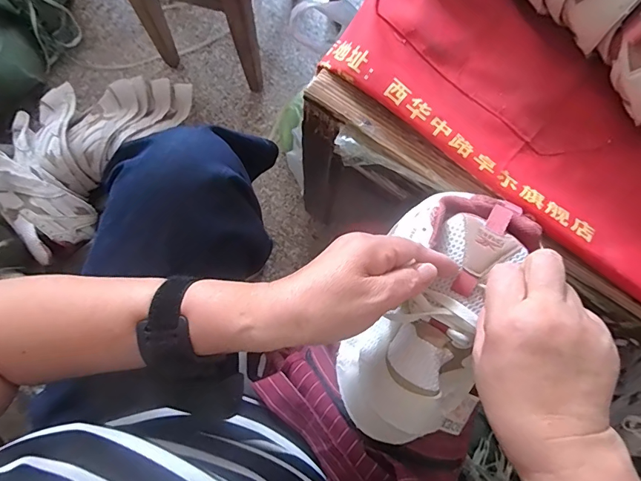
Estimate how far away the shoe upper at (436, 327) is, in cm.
35.6
